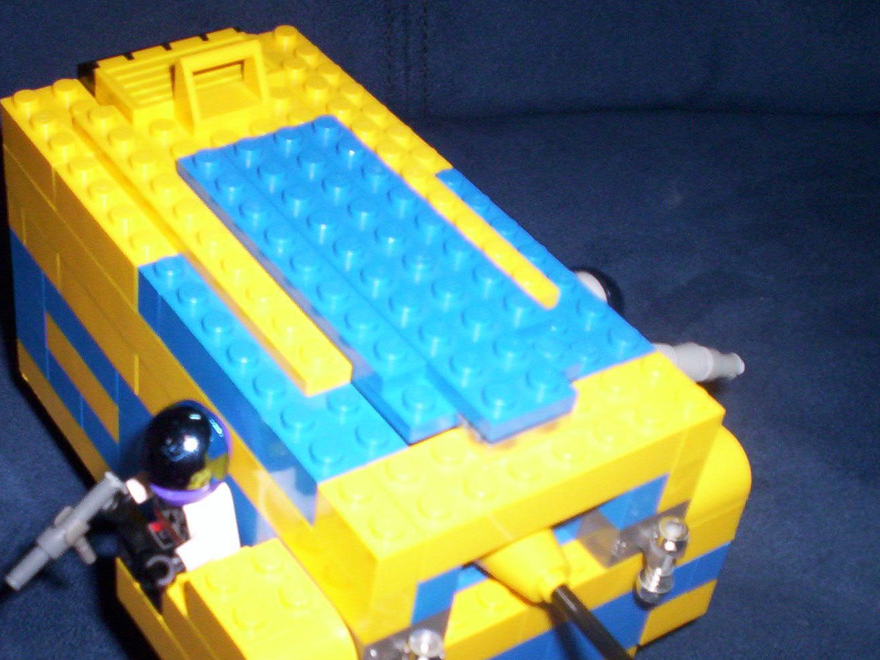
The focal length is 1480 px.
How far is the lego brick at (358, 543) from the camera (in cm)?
21.4
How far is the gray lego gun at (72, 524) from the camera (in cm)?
24.0
